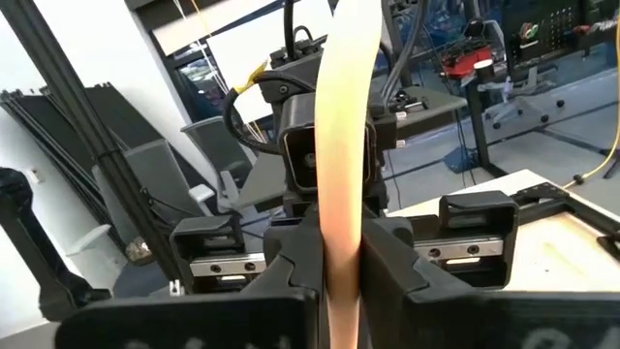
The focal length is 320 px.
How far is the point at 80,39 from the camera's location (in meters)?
2.855

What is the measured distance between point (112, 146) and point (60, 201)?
2.595 metres

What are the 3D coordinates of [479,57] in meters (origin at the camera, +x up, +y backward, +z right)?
(0.833, -2.230, 1.168)

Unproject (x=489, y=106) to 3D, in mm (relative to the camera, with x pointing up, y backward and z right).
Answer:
(710, -3264, 1819)

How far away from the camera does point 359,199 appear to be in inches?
3.34

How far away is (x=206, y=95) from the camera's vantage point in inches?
137.16

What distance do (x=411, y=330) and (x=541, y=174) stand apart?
8.644ft

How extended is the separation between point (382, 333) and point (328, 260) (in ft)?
0.074

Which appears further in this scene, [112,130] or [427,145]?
[427,145]

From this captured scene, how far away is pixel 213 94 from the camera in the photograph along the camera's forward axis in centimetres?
346.9

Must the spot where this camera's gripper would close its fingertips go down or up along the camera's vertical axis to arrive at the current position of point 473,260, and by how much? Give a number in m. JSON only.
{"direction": "down", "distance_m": 0.031}

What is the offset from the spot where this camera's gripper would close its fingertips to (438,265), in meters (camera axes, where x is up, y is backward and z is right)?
(-0.032, -0.066, 0.058)

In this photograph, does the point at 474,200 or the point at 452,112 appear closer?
the point at 474,200

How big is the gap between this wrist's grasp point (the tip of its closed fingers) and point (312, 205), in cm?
6.8

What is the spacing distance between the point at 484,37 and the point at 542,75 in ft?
3.784

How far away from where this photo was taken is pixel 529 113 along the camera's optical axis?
3.101 metres

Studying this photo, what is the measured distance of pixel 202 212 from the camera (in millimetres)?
1835

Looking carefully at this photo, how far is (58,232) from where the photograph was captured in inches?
94.36

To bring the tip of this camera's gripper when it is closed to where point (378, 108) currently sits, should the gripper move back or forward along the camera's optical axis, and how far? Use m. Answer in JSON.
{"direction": "forward", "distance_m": 0.061}

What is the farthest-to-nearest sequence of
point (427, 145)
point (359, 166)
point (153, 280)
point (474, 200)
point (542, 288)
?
1. point (427, 145)
2. point (153, 280)
3. point (542, 288)
4. point (474, 200)
5. point (359, 166)

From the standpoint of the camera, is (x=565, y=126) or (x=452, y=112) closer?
(x=452, y=112)

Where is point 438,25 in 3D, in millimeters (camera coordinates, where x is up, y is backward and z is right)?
(1533, -3221, 1265)

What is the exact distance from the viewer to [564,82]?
10.323 ft

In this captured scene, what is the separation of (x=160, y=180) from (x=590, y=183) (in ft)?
8.539

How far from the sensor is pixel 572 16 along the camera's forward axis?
71.47 inches

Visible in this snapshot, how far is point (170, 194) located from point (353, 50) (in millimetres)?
1951

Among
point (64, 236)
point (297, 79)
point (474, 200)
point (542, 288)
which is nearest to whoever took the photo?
point (474, 200)
